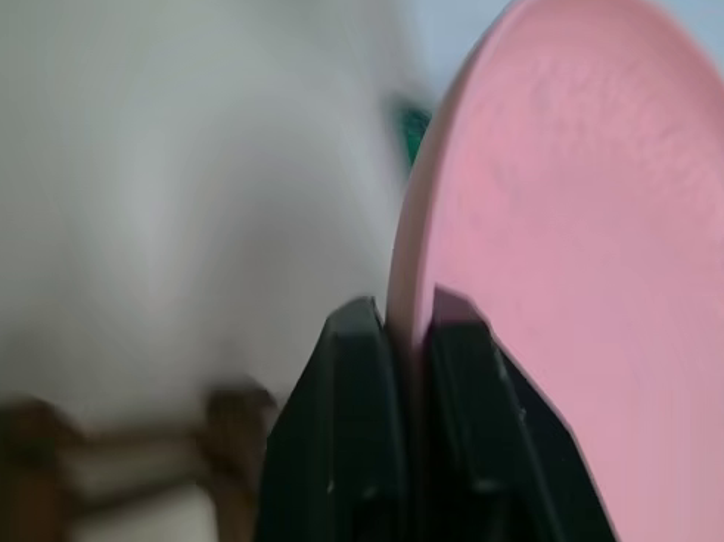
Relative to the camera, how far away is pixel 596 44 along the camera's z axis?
153 millimetres

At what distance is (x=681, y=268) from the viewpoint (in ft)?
0.602

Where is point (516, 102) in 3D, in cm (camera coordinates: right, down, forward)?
(3.5, -3.9, 13.5)

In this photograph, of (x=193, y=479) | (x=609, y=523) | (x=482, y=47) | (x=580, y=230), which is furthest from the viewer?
(x=193, y=479)

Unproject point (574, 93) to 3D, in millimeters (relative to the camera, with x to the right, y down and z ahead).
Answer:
(54, -45, 150)

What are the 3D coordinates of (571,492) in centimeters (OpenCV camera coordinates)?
(2.2, 2.3, 6.2)

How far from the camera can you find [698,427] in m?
0.176

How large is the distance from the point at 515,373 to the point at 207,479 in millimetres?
183

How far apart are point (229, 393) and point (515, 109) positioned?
17.1 cm

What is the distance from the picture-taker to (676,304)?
0.179 meters

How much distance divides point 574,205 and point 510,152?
0.028 meters

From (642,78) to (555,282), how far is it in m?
0.071

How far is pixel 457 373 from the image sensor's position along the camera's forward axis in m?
0.070

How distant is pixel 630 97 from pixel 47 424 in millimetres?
192

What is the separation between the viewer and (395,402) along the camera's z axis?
0.067 m

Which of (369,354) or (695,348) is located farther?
(695,348)

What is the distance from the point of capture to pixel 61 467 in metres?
0.161

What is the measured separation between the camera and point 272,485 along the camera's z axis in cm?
6.0

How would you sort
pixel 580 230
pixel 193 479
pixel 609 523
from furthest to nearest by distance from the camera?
pixel 193 479 > pixel 580 230 > pixel 609 523

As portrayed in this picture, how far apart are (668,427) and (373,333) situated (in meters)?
0.130

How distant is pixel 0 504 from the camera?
14.7cm

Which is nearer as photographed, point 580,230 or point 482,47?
point 482,47

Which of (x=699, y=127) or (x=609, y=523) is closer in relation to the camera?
(x=609, y=523)
